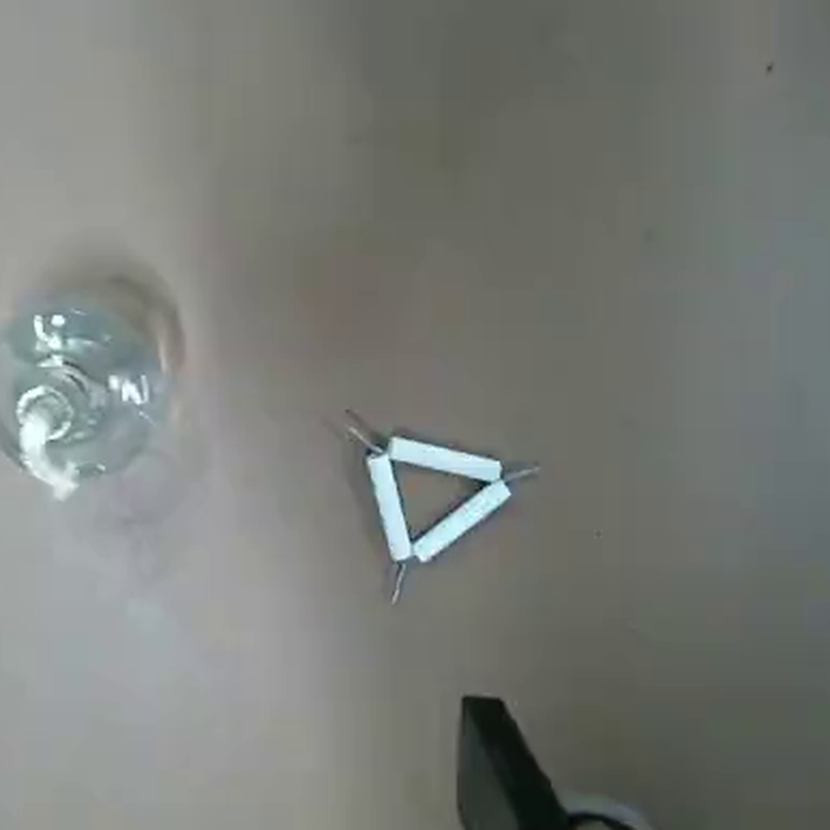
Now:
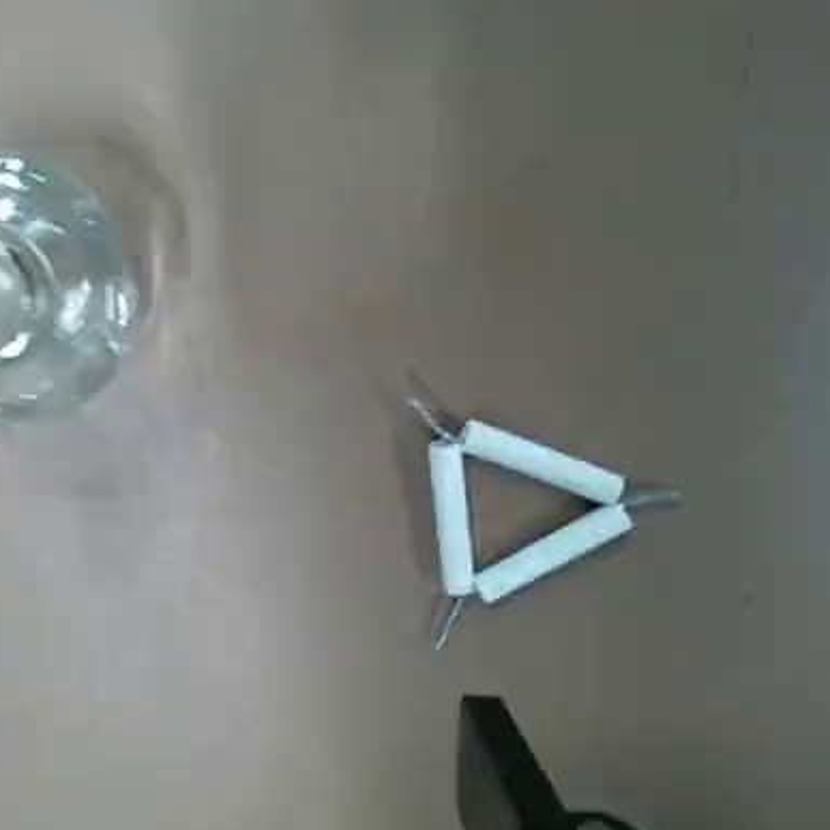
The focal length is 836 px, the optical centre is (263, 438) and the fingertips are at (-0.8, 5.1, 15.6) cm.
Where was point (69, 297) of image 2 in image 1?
[117, 392]
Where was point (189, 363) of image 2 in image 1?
[195, 426]
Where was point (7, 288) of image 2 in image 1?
[80, 392]
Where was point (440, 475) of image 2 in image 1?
[377, 477]
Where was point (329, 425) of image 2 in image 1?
[296, 455]
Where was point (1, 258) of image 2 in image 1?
[73, 373]
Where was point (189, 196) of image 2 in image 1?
[184, 310]
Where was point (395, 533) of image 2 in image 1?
[351, 523]
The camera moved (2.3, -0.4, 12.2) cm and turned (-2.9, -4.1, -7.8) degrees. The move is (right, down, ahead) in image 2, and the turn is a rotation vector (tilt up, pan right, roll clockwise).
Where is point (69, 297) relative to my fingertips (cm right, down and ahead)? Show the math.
In image 1: (117, 392)
Lens distortion: small
Without the rotation = (117, 392) rotated by (2.9, 4.1, 7.8) degrees = (188, 335)
Parallax in x = 188 − 69 = 119 px
Pixels from centre = 188 − 263 = -75 px
Depth = (focal length × move right − pixels from centre × move ahead) ÷ parallax = (836 × 2.3 − (-75) × 12.2) ÷ 119 = (1922.8 − (-915)) ÷ 119 = 2837.8 ÷ 119 = 23.8 cm
Right of the camera = (x − centre x) × depth ÷ focal length = (69 − 263) × 23.8 ÷ 836 = -5.5 cm
Down from the camera = (y − centre y) × depth ÷ focal length = (297 − 438) × 23.8 ÷ 836 = -4.0 cm
Offset = (right, down, depth) − fingertips = (-5.5, -4.0, 23.8) − (-0.8, 5.1, 15.6) = (-4.7, -9.1, 8.2) cm
If I closed now, would that point be between the fingertips? no
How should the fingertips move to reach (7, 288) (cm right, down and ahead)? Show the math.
In image 1: (80, 392)
Lens distortion: small
Without the rotation = (80, 392) rotated by (2.9, 4.1, 7.8) degrees = (152, 330)
Parallax in x = 152 − 7 = 145 px
Pixels from centre = 152 − 263 = -111 px
Depth = (focal length × move right − pixels from centre × move ahead) ÷ parallax = (836 × 2.3 − (-111) × 12.2) ÷ 145 = (1922.8 − (-1354.2)) ÷ 145 = 3277 ÷ 145 = 22.6 cm
Right of the camera = (x − centre x) × depth ÷ focal length = (7 − 263) × 22.6 ÷ 836 = -6.9 cm
Down from the camera = (y − centre y) × depth ÷ focal length = (288 − 438) × 22.6 ÷ 836 = -4.1 cm
Offset = (right, down, depth) − fingertips = (-6.9, -4.1, 22.6) − (-0.8, 5.1, 15.6) = (-6.1, -9.2, 7.0) cm
If I closed now, would that point be between the fingertips? no
